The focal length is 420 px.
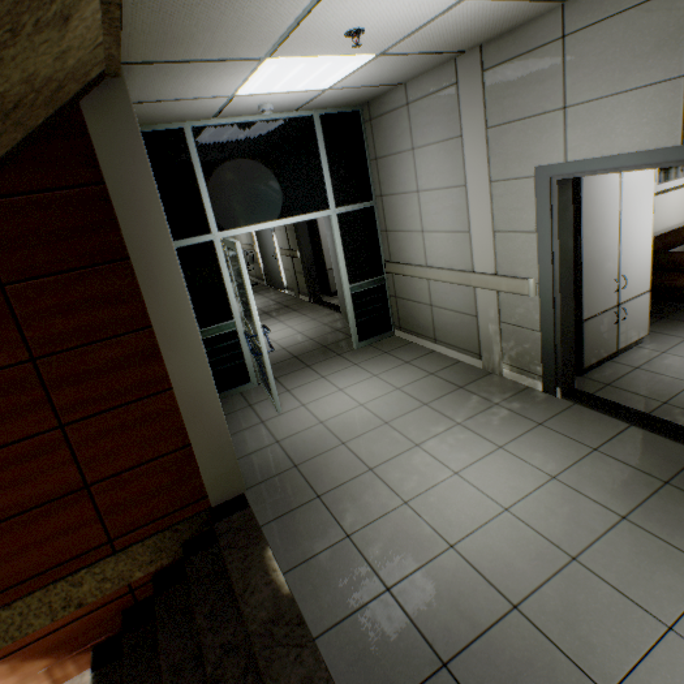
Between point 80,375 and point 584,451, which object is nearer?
point 80,375

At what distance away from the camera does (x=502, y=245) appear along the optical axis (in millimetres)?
4118

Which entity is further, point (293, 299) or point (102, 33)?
point (293, 299)

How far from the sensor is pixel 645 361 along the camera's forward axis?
175 inches

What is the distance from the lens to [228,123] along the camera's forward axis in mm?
4679

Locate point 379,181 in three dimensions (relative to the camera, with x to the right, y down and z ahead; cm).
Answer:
(52, -221, 557)

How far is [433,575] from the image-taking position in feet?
8.63

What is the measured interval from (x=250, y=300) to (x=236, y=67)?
212cm

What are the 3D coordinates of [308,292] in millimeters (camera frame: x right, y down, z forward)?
(-749, -1130, 9233)

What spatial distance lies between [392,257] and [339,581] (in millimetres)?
4247

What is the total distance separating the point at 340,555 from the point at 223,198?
3.97 meters

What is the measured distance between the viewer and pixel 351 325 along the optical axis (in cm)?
610

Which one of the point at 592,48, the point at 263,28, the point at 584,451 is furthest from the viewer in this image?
the point at 584,451

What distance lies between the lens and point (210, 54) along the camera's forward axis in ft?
8.66

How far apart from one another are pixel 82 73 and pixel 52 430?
2240mm

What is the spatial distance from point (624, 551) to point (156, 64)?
4.23m

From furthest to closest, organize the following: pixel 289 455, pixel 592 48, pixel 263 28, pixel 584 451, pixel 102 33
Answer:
pixel 289 455, pixel 584 451, pixel 592 48, pixel 263 28, pixel 102 33

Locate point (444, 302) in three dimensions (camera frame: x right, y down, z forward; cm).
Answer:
(129, -51, 520)

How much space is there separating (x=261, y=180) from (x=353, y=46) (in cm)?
255

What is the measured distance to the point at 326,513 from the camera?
326cm

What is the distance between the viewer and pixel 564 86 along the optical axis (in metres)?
3.07

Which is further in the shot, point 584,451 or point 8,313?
point 584,451

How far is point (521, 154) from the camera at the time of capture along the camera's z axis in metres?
3.59
